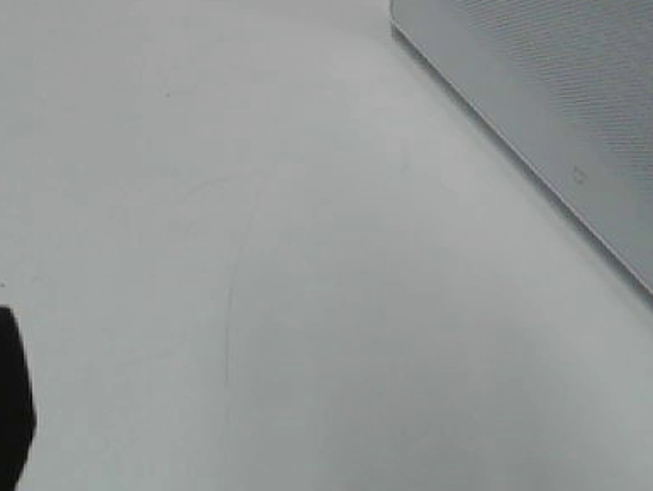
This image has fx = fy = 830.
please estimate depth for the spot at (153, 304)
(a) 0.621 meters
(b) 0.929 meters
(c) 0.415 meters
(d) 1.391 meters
(c) 0.415 meters
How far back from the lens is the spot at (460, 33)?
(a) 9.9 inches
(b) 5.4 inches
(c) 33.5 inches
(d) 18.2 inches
(d) 18.2 inches
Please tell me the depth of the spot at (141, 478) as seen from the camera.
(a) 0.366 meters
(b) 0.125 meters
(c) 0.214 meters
(a) 0.366 meters
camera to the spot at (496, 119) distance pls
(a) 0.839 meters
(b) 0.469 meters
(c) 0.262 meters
(b) 0.469 meters
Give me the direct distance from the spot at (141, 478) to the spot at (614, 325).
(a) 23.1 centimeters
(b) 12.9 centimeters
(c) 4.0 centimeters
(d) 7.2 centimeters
(a) 23.1 centimeters
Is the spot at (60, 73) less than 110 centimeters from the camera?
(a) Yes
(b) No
(a) Yes
